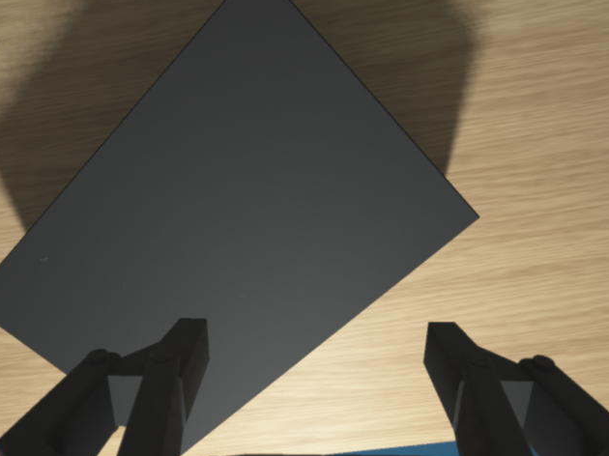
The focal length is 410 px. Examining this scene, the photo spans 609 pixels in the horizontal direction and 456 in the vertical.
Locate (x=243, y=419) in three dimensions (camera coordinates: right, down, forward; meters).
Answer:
(-0.046, 0.143, 0.309)

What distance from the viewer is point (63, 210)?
7.62 inches

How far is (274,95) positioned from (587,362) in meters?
0.28

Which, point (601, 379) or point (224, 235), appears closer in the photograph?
point (224, 235)

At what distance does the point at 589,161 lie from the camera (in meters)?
0.24

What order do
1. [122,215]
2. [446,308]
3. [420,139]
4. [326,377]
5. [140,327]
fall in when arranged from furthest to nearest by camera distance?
1. [326,377]
2. [446,308]
3. [420,139]
4. [140,327]
5. [122,215]

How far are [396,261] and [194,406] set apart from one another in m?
0.14

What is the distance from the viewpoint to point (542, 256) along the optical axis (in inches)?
10.24

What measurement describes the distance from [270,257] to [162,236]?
0.170 feet

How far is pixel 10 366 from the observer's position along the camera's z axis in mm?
297

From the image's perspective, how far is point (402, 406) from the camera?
30.2 centimetres

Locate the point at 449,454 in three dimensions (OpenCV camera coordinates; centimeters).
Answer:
(53.2, 82.9, 151.5)

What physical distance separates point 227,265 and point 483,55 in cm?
17.4

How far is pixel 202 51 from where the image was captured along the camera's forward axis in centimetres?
16.9

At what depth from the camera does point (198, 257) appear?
20.0cm

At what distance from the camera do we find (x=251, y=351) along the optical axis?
218mm

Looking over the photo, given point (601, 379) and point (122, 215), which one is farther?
point (601, 379)
